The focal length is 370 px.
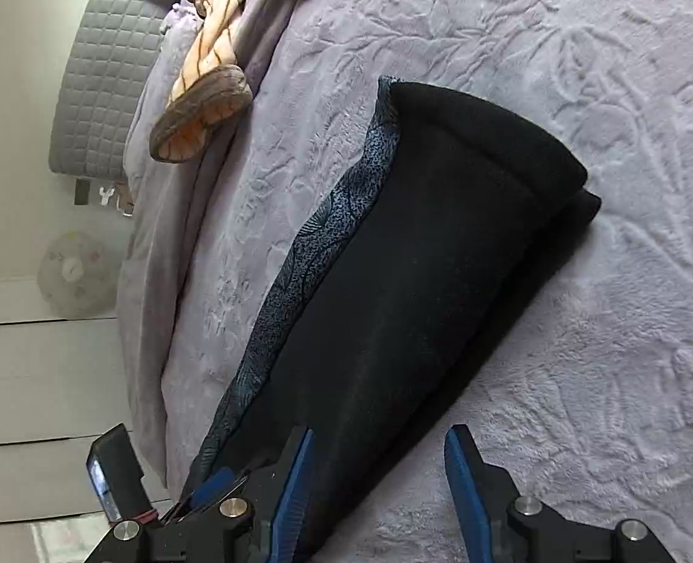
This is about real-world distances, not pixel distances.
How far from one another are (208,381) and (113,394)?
159.2cm

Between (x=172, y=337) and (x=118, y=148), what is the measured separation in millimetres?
1336

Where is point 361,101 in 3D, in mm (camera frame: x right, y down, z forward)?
(7, -112, 211)

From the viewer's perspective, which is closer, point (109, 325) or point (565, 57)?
point (565, 57)

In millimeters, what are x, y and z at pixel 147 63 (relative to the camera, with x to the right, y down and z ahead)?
(-817, -919, 1167)

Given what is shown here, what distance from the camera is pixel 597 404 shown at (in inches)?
3.54

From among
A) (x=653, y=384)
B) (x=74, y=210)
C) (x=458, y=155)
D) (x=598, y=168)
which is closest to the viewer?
(x=653, y=384)

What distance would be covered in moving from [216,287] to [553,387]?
34.5cm

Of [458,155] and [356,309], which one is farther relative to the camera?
[356,309]

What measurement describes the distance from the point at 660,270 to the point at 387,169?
0.136 m

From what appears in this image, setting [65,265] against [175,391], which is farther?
[65,265]

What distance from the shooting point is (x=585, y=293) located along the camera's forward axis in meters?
0.099

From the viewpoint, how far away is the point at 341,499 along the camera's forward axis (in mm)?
183

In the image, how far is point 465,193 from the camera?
4.96 inches

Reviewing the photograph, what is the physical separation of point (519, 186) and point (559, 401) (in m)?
0.070

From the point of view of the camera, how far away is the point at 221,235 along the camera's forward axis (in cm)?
37.2

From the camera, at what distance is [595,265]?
9.7 cm

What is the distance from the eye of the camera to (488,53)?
0.140 m

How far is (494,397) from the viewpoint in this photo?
122 mm

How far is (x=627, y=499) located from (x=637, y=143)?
4.47 inches

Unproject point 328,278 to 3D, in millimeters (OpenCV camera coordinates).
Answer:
(-11, -2, 215)

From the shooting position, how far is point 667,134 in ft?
0.252

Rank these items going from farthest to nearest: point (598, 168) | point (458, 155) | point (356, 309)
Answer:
point (356, 309) > point (458, 155) > point (598, 168)
